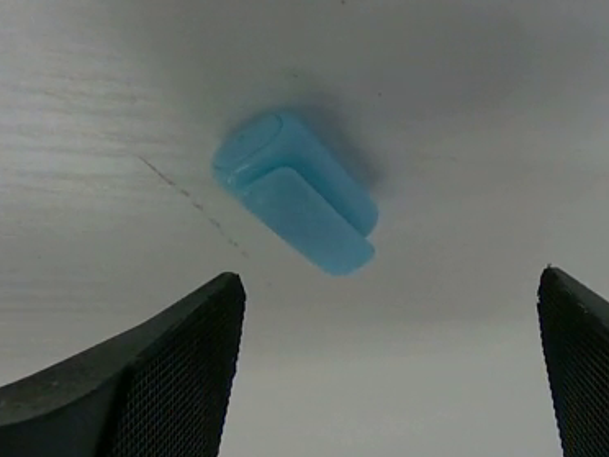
My fingers vs the light blue pen cap: how far apart, left to right?
=> left: 2.4 cm
How far must the jaws travel forward to reach the level of the light blue pen cap?
=> 1.5 cm
